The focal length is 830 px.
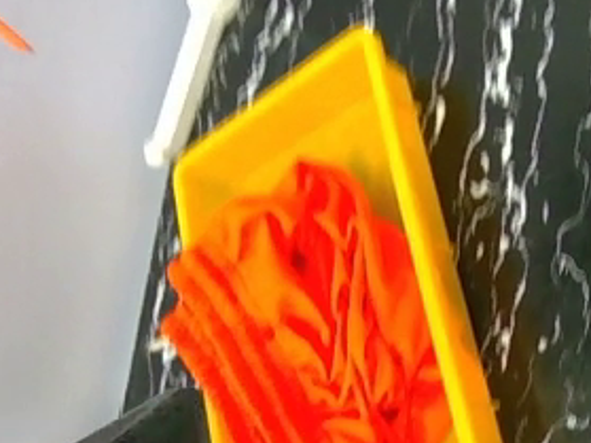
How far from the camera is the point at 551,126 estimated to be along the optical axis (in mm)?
591

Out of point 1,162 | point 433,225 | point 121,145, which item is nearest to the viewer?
point 433,225

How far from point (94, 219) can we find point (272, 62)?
263 millimetres

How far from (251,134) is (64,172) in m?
0.249

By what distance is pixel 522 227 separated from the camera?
59.1cm

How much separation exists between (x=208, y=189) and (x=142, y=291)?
0.591ft

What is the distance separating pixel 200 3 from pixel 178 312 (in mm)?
390

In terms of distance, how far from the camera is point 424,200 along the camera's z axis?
60.9 cm

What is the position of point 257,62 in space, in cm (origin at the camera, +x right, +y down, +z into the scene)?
(-3.4, -15.4, 85.1)

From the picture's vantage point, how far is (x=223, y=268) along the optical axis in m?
0.622

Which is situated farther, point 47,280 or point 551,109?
point 47,280

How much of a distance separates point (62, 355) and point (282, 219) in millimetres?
417

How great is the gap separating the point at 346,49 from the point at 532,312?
0.841ft

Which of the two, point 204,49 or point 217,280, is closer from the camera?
point 217,280

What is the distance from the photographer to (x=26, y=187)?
88.5cm

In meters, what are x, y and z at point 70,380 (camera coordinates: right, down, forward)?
(-0.238, 0.172, 0.928)

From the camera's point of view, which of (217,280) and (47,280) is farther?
(47,280)

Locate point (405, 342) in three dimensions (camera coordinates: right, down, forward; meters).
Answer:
(0.077, 0.084, 0.575)

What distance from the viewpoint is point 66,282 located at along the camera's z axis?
919 mm

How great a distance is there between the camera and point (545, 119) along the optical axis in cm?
59.6

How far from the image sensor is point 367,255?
58.8 cm

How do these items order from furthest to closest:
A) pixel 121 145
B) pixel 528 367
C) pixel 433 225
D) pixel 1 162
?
pixel 121 145 > pixel 1 162 > pixel 433 225 > pixel 528 367

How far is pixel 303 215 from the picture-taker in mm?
611
